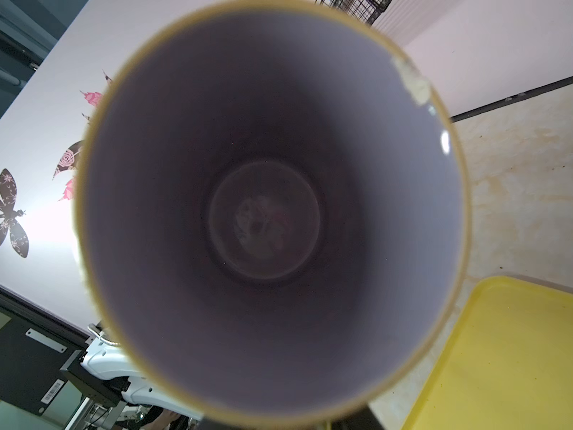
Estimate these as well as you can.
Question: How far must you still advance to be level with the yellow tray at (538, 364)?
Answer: approximately 9.0 cm

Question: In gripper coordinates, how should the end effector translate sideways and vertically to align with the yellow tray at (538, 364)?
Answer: right by 26.7 cm / down by 16.7 cm

